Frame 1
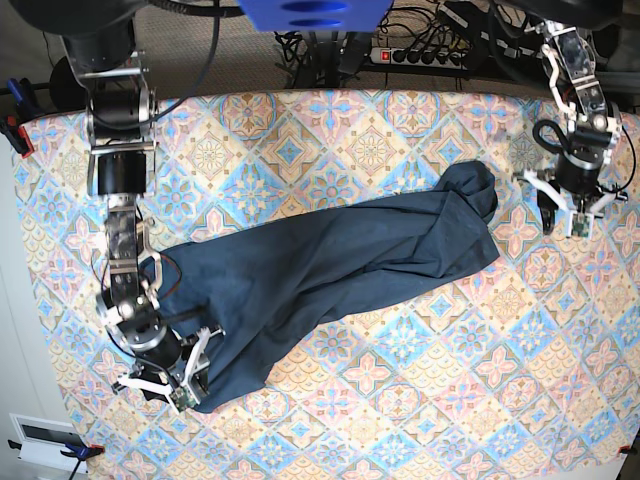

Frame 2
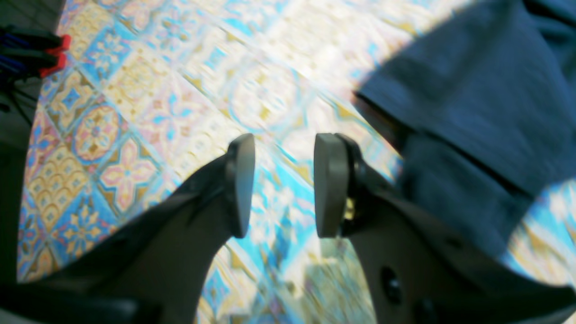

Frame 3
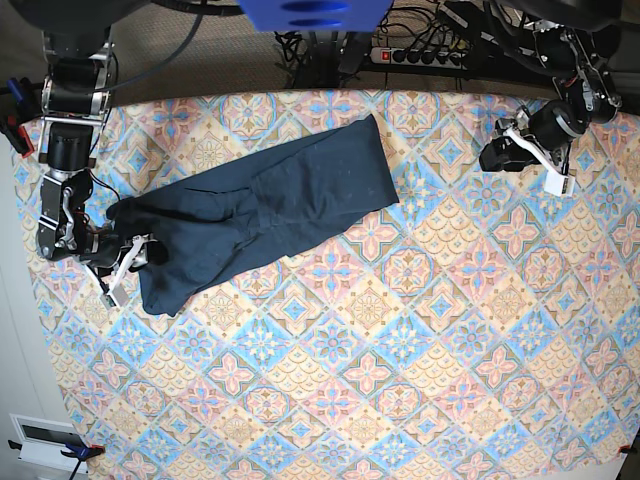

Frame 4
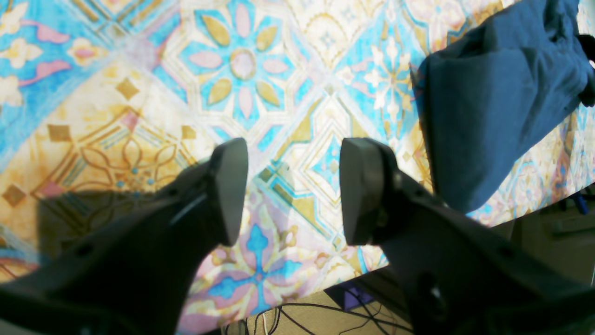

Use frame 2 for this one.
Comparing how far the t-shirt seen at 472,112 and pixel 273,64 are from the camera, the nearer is the t-shirt seen at 472,112.
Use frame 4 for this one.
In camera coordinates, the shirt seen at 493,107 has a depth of 20.0 centimetres.
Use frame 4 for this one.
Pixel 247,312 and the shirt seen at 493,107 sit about 23.7 centimetres from each other.
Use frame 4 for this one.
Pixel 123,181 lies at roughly 12.5 centimetres from the camera.
